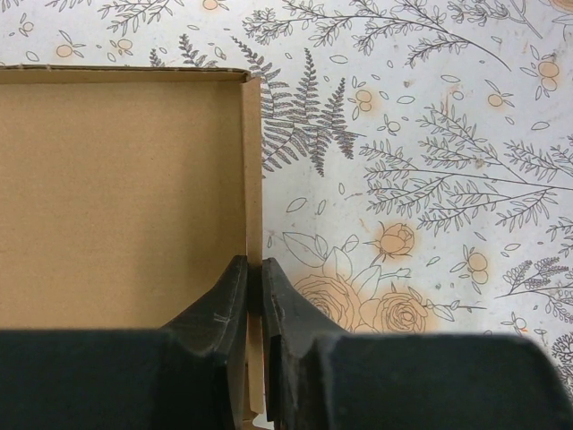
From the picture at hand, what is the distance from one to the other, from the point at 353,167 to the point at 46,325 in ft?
0.559

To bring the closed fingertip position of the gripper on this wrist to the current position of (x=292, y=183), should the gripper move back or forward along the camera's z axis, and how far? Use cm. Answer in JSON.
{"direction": "forward", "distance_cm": 6.0}

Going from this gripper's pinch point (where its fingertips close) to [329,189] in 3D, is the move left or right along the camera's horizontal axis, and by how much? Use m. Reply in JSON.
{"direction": "right", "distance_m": 0.035}

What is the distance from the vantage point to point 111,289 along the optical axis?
164 mm

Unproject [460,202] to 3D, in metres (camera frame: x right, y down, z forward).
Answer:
(0.094, -0.007, 0.218)

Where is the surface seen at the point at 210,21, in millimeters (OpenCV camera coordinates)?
(-45, -114, 225)

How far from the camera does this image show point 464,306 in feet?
0.673

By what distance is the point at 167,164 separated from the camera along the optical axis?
0.155m

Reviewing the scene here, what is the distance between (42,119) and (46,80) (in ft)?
0.050

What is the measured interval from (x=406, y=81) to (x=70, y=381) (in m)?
0.238

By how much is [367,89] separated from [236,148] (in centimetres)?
10.9

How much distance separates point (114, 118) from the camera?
150mm

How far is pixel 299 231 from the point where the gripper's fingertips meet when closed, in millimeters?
59

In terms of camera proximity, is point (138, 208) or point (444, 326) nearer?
point (138, 208)

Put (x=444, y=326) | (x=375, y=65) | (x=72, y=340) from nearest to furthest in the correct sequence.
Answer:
(x=72, y=340)
(x=444, y=326)
(x=375, y=65)

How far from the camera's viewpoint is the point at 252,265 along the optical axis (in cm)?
13.2

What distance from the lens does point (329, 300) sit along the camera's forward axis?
0.197 m

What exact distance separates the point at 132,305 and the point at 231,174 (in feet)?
0.241

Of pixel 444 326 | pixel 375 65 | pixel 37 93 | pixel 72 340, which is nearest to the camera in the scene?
pixel 72 340

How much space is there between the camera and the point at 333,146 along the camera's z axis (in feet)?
0.710

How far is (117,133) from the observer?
151 mm

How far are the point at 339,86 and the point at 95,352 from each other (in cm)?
21.7

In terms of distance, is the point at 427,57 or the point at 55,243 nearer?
the point at 55,243

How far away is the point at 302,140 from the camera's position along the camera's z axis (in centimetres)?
21.5

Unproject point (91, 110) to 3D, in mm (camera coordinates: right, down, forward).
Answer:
(-78, -42, 148)

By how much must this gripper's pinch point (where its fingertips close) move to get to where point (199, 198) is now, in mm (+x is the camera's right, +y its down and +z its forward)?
(-24, -27, 10)

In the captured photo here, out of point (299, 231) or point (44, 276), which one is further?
point (299, 231)
